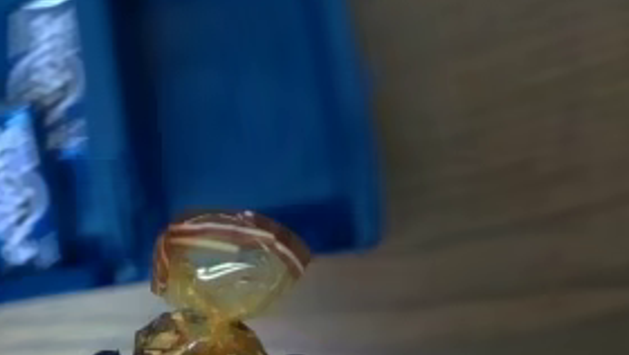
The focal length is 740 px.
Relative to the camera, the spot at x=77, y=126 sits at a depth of 12.8 inches.
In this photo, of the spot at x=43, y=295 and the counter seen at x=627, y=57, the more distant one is the counter seen at x=627, y=57.
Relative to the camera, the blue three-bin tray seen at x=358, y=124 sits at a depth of 11.0 inches.
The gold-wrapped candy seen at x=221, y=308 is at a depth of 3.6 inches.
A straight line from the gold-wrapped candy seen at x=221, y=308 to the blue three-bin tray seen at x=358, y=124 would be 7.6 inches long.
